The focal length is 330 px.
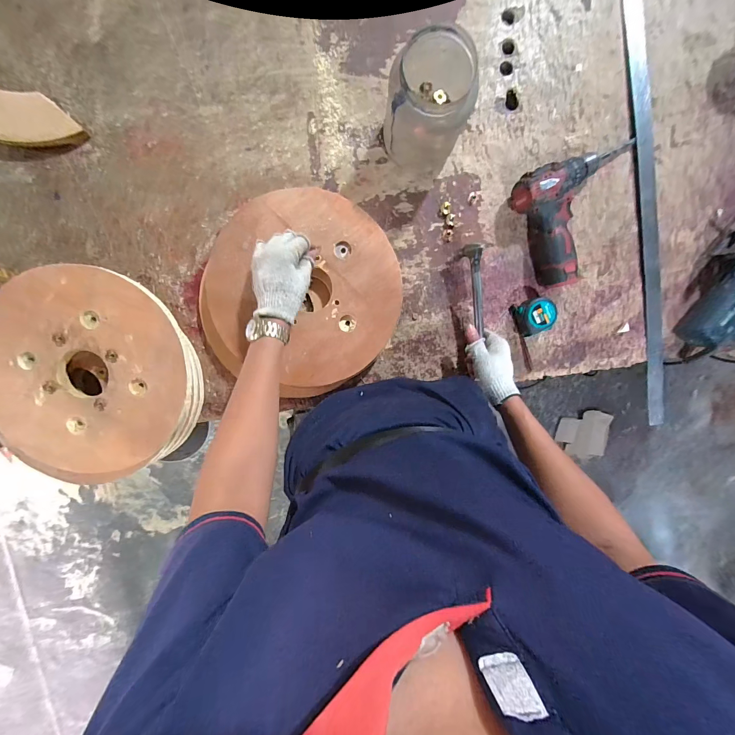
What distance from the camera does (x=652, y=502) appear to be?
4.297 ft

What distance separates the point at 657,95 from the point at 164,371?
0.94 m

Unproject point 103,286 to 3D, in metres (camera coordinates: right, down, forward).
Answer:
(-0.394, -0.121, 0.485)

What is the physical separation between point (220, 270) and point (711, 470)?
6.084 ft

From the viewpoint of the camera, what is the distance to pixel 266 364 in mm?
443

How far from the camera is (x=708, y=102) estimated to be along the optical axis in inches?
22.05

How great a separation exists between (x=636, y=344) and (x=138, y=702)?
0.79 meters

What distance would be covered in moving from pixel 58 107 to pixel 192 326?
397 millimetres

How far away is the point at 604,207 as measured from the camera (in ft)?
1.89

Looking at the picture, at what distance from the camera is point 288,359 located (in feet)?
1.85

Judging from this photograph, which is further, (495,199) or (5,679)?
(5,679)

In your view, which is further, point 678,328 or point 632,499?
point 632,499

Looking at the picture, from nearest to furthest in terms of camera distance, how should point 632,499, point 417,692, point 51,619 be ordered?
point 417,692 < point 632,499 < point 51,619

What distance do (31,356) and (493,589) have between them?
68.3 cm

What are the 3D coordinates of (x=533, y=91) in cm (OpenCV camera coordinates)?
(28.1, -46.7, 55.2)

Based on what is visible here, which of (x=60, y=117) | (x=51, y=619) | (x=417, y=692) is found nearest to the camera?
(x=417, y=692)

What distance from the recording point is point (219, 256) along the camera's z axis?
1.773 feet

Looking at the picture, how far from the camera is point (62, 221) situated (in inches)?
22.32

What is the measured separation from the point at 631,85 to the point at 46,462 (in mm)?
1148

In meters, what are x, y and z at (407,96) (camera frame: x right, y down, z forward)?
(0.052, -0.350, 0.420)

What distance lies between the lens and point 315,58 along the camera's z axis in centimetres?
53.7

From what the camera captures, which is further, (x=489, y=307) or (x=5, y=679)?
(x=5, y=679)

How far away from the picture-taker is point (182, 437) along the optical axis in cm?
59.6
